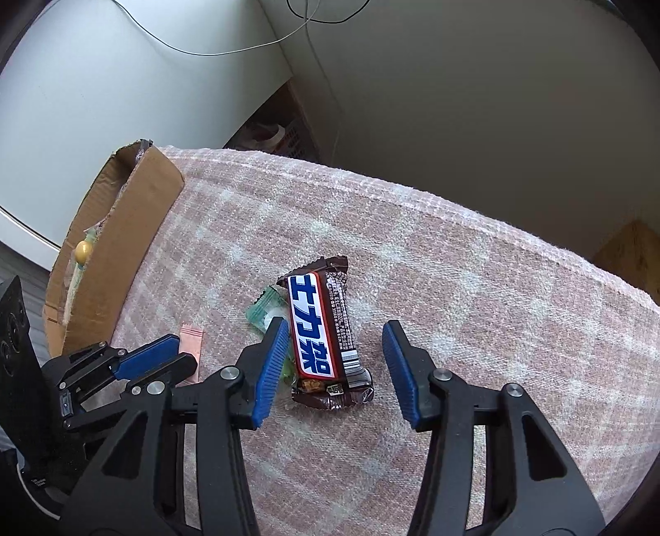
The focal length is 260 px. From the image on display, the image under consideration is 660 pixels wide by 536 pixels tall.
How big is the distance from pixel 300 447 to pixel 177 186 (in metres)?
0.258

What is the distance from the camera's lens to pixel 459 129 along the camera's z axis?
421 mm

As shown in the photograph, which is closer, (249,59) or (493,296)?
(493,296)

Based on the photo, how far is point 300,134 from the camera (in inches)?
26.73

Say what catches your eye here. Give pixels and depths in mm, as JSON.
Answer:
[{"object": "chocolate bar", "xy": [323, 325], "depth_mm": 119}]

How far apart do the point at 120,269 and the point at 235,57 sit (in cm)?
46.8

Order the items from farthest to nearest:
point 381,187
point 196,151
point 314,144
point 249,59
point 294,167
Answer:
1. point 314,144
2. point 249,59
3. point 196,151
4. point 294,167
5. point 381,187

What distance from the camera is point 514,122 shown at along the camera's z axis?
32.6cm

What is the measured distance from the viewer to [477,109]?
35.4 centimetres

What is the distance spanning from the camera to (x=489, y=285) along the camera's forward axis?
121mm

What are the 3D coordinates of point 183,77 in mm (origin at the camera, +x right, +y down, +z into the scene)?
(-264, -339, 301)

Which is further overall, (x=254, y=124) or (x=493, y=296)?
(x=254, y=124)

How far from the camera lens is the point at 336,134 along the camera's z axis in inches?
25.18

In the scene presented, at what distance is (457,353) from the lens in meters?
0.115

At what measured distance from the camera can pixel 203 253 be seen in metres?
0.185

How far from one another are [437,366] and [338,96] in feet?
1.944

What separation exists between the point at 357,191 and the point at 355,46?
1.394ft

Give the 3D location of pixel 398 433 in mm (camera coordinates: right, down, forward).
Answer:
(35, 86, 108)
